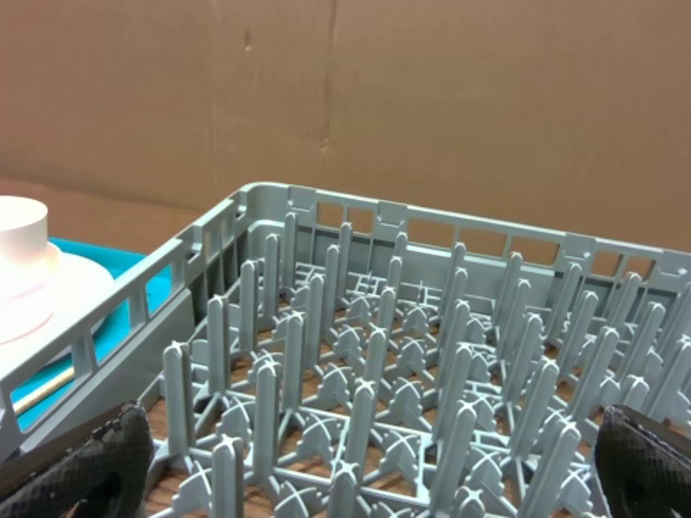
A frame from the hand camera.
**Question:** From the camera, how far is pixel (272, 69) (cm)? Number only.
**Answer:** 57.1

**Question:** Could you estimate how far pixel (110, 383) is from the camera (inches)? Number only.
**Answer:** 10.9

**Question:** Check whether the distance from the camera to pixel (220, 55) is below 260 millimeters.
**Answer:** No.

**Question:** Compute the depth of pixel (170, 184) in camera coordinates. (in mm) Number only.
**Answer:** 666

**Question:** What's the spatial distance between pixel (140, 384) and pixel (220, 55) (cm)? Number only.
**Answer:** 42.4

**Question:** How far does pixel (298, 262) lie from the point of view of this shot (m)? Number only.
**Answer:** 0.505

